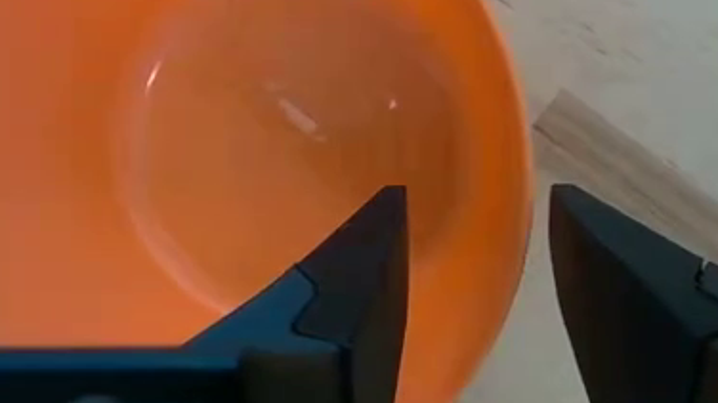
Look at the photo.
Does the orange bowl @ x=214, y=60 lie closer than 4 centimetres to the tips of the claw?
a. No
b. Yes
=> a
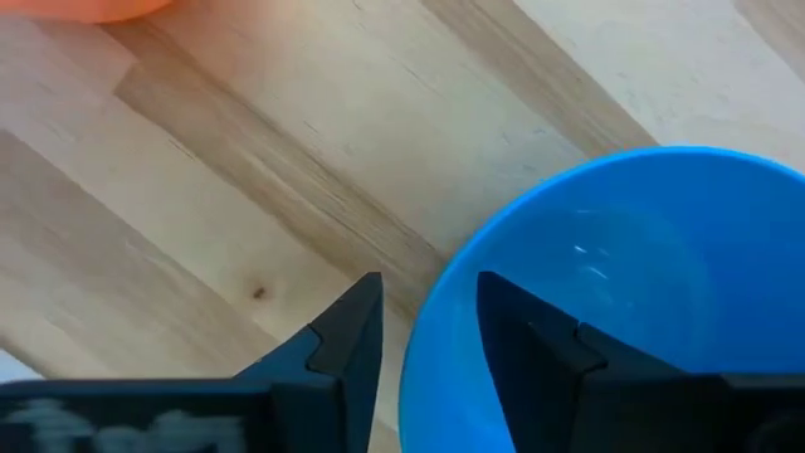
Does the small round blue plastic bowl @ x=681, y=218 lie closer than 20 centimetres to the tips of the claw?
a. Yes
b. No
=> a
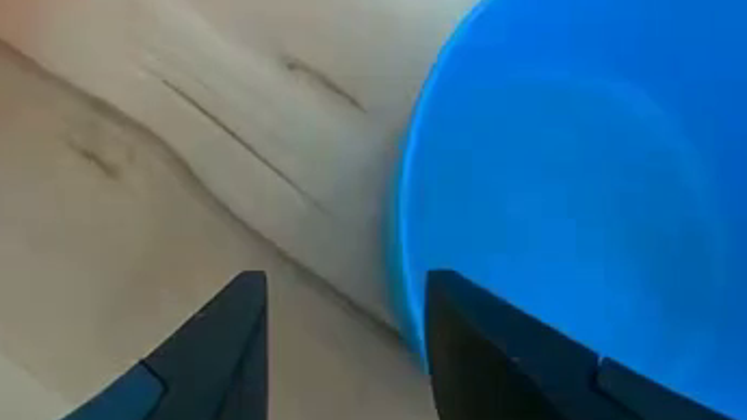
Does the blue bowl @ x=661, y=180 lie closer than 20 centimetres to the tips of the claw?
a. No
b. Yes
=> b
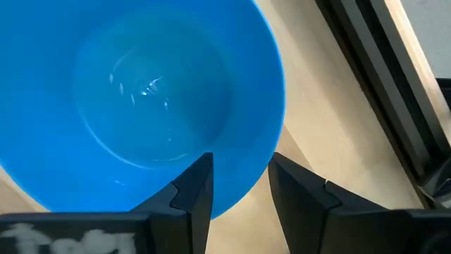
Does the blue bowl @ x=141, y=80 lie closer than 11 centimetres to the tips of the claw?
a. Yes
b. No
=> a
